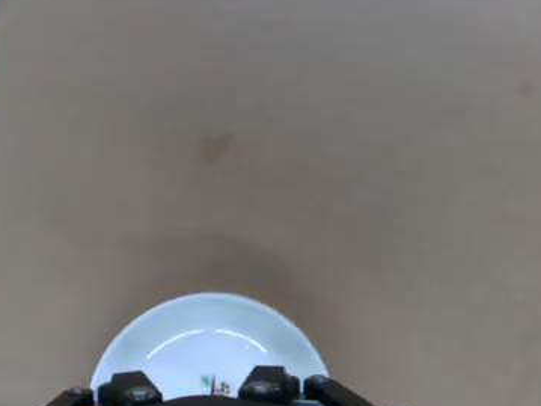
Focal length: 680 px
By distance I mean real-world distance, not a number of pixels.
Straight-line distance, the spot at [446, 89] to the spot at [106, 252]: 16 cm.
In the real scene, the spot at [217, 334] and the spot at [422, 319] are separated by 9 cm, point to point.
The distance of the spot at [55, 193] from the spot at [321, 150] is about 12 cm.
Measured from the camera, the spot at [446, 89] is 30 cm away.
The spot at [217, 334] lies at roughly 27 cm from the camera.
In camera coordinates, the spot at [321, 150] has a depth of 29 cm.
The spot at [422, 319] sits 30 cm from the camera.
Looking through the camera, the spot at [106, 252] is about 29 cm away.
